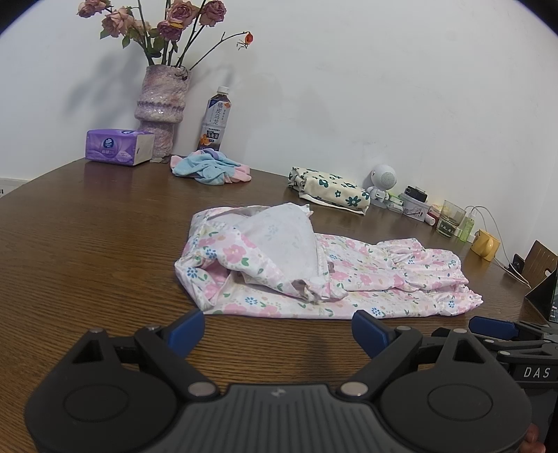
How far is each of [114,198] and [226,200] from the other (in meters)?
0.178

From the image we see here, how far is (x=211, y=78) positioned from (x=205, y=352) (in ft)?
2.374

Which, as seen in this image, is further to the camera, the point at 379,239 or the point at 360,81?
the point at 360,81

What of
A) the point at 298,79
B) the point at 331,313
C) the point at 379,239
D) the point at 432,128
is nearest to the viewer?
the point at 331,313

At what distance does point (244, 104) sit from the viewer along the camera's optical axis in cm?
64.7

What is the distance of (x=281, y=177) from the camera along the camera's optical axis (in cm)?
70.0

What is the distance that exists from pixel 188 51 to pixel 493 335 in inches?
34.88

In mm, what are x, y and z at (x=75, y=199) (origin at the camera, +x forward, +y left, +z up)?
(272, 283, 73)

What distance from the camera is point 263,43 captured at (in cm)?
56.0

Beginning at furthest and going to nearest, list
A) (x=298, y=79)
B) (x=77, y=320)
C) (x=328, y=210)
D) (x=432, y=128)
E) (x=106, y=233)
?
(x=432, y=128)
(x=298, y=79)
(x=328, y=210)
(x=106, y=233)
(x=77, y=320)

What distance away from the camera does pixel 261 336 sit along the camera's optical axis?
17.7 cm

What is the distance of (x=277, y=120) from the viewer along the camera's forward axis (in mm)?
683

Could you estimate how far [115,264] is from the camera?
19.3 cm

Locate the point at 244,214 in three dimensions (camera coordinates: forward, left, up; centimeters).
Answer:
(26.5, 3.5, 3.9)

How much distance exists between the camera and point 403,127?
72.6 centimetres

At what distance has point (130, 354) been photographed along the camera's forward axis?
8.3cm

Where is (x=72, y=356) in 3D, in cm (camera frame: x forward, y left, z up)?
(6.4, 7.3, -3.7)

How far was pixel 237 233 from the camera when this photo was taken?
0.720 ft

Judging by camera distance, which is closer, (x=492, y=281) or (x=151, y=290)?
(x=151, y=290)

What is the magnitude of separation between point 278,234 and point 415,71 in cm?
84.8

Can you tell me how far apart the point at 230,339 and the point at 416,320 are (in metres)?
0.194

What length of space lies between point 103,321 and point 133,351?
0.084 meters

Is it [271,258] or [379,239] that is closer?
[271,258]
